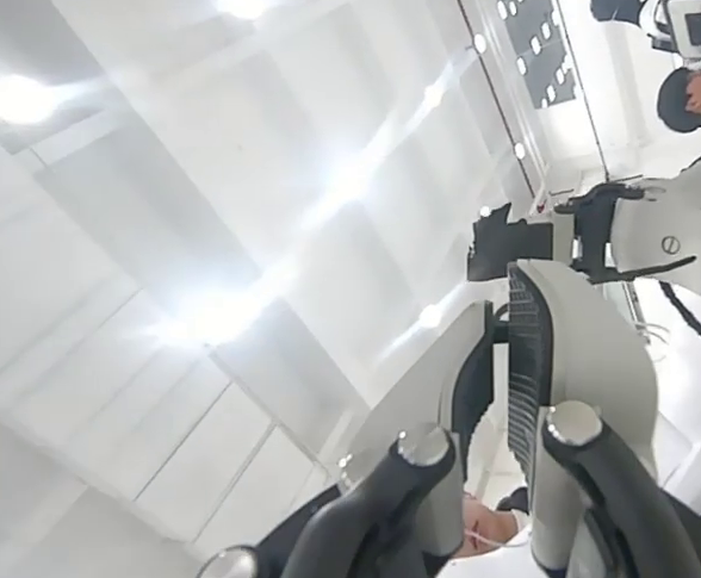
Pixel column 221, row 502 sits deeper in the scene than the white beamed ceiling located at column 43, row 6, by 0.91 metres.
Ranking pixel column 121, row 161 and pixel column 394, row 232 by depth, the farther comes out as pixel column 394, row 232.
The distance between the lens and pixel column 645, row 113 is 6.36 metres.
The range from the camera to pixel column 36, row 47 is 4.92 metres.
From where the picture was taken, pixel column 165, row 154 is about 5.23 metres away.
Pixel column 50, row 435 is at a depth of 5.06 metres.
